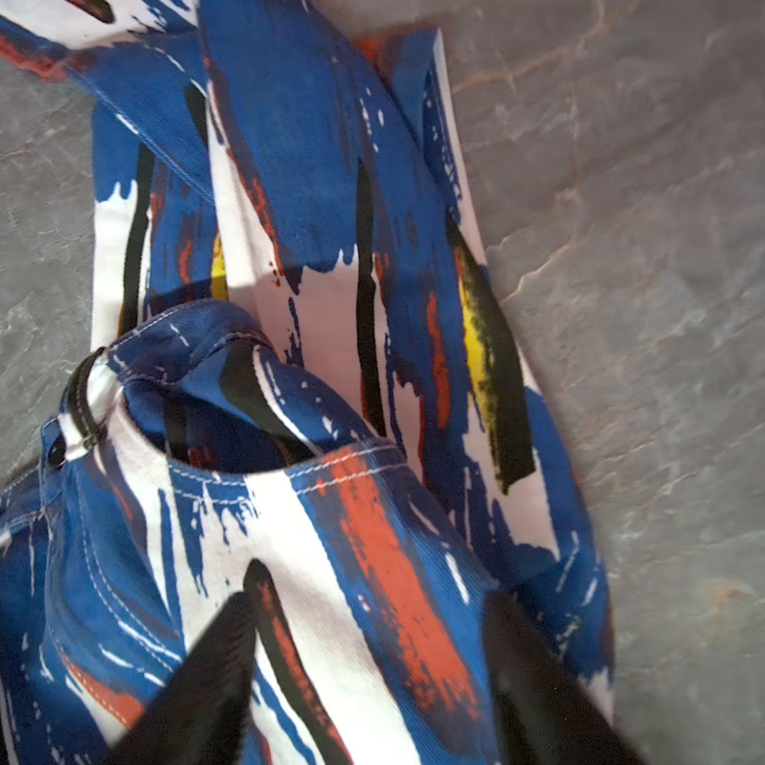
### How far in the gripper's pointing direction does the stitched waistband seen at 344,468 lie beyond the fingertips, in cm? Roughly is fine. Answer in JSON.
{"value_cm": 6}

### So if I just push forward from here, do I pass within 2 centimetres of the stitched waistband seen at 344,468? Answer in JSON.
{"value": true}

